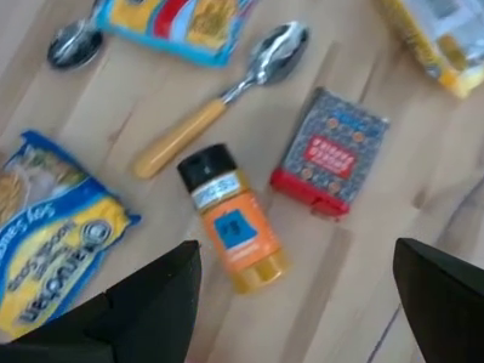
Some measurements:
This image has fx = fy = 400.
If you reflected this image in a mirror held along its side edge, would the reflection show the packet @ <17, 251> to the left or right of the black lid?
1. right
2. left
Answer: 1
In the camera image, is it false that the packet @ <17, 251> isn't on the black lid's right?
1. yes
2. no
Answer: 2
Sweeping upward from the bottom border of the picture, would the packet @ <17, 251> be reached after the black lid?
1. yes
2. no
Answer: 2
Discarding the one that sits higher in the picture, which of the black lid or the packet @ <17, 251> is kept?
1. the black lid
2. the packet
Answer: 2
